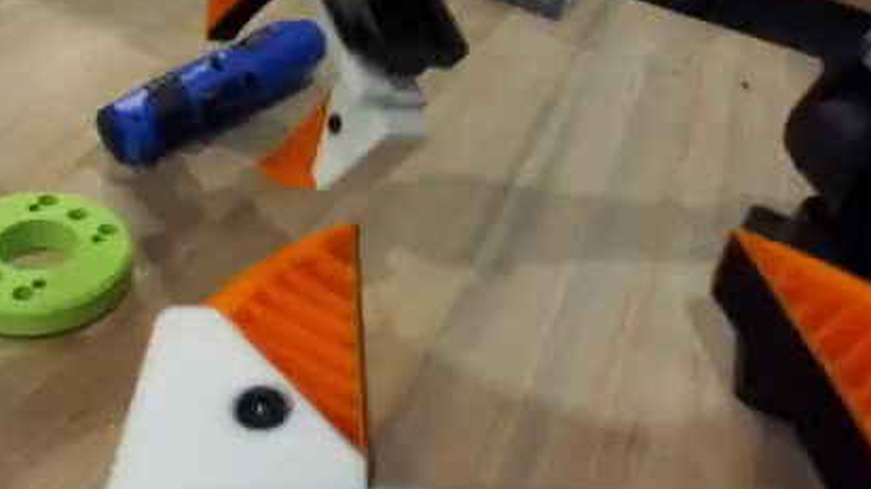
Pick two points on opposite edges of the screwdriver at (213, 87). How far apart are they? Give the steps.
Real span ≈ 4.5 cm
Endpoints: (199, 58), (230, 123)
Span in pixels = √((230 − 199)² + (123 − 58)²) = 72 px
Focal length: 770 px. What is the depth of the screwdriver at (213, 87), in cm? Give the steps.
Distance = focal length × real span / span in pixels = 770 × 4.5 / 72 = 48.1 cm
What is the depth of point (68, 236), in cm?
38.5
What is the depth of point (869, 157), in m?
0.371
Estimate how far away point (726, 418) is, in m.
0.394
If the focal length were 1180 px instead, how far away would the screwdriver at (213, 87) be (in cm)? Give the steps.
Distance = focal length × real span / span in pixels = 1180 × 4.5 / 72 = 73.8 cm
